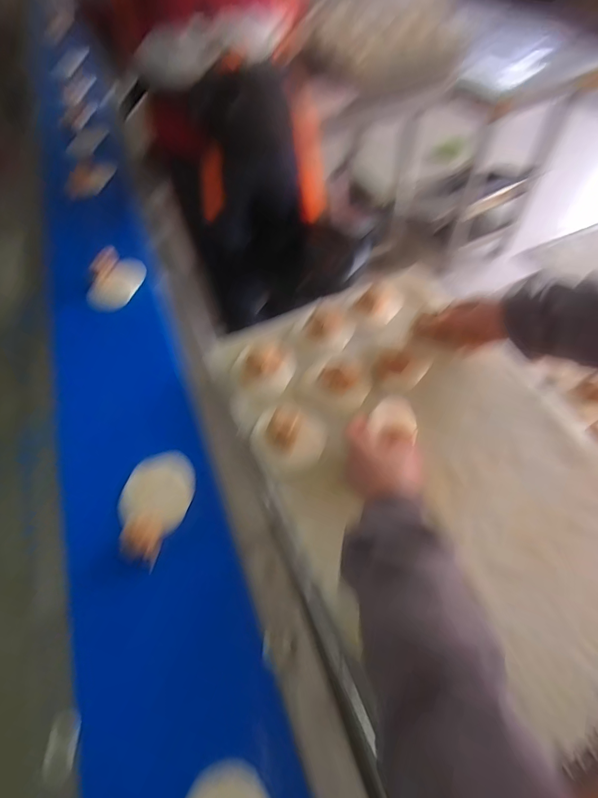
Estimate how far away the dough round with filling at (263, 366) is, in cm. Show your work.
Edge pixels: (231, 369), (295, 369)
True size ≈ 9.3 cm
Apparent size = 295 - 231 = 64 px
Focal length ≈ 380 px
Distance = focal length · true size / apparent size = 380 · 9.3 / 64 = 55.2 cm
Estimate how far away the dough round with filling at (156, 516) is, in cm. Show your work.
Edge pixels: (181, 453), (125, 553)
True size ≈ 14.8 cm
Apparent size = √((181 - 125)² + (553 - 453)²) = 115 px
Distance = focal length · true size / apparent size = 380 · 14.8 / 115 = 48.9 cm
